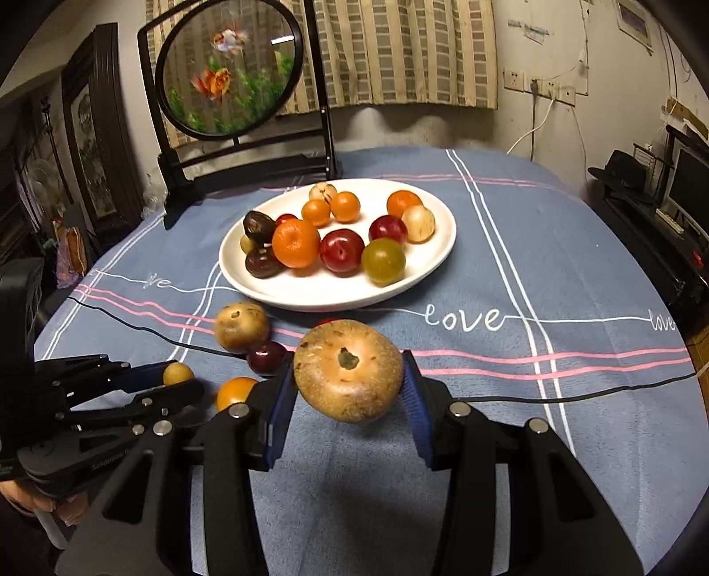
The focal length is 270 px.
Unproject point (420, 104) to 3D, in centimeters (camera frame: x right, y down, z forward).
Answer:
(26.3, -69.4, 83.0)

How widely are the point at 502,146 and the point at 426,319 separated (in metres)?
1.026

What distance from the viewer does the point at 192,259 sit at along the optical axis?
321 millimetres

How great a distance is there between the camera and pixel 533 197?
0.323m

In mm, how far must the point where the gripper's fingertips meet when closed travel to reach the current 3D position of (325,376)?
32

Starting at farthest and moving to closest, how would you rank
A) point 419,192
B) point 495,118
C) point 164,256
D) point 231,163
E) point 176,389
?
point 231,163
point 495,118
point 164,256
point 419,192
point 176,389

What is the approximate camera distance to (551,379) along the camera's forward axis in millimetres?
146

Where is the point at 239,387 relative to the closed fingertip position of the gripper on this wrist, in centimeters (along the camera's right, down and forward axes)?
(-7.0, 2.5, 2.2)

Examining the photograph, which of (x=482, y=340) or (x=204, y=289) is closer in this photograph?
(x=482, y=340)

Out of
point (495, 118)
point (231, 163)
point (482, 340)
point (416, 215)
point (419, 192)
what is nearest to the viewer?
point (482, 340)

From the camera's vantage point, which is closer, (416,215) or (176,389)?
(176,389)

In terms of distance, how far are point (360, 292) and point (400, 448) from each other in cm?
13.6

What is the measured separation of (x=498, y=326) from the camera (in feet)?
0.616

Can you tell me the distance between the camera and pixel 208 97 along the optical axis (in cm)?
34.8

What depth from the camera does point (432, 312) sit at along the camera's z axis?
21.5cm

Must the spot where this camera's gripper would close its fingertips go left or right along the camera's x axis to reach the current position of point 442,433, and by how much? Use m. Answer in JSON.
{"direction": "right", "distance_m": 0.026}

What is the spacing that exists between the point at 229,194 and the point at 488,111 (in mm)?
951

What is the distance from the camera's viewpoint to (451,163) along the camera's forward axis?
438mm

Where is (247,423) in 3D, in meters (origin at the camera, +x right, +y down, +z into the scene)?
(-0.032, 0.041, 0.072)

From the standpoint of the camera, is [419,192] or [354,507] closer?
[354,507]

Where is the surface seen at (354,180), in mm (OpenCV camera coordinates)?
(6, -158, 372)

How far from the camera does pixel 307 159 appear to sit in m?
0.433

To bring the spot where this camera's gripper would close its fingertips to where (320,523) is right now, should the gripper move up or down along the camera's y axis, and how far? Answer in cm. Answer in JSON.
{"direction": "down", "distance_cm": 9.3}

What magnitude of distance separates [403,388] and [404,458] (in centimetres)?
6.5

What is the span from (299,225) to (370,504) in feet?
0.737

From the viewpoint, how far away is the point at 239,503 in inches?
1.65

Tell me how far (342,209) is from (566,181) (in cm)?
115.0
